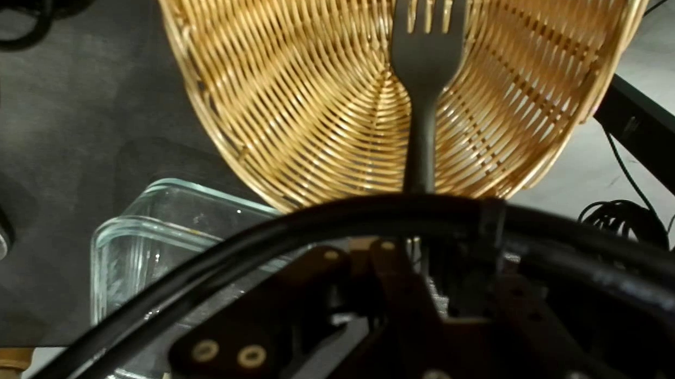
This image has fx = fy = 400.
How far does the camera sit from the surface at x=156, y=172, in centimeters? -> About 25 centimeters
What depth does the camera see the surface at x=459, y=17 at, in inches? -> About 6 inches
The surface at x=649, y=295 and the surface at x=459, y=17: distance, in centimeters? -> About 11 centimeters
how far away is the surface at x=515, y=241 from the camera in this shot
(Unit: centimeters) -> About 12 centimeters
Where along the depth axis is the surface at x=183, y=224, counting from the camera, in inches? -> About 11 inches
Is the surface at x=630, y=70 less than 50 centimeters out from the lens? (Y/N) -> N
